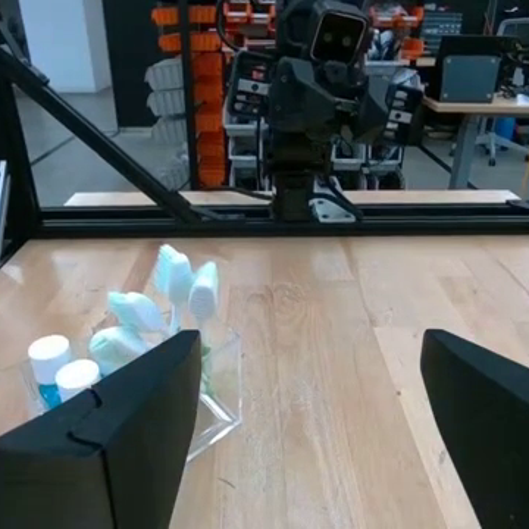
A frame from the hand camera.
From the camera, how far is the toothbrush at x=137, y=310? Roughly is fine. Approximately 0.21 metres
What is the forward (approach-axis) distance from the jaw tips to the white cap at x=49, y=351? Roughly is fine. Approximately 0.13 metres
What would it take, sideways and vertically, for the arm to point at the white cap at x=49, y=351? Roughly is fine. Left by 0.13 metres, then down by 0.08 metres
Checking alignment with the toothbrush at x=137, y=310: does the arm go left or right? Left
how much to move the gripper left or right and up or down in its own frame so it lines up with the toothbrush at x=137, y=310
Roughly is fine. Left by 0.07 metres, then down by 0.04 metres
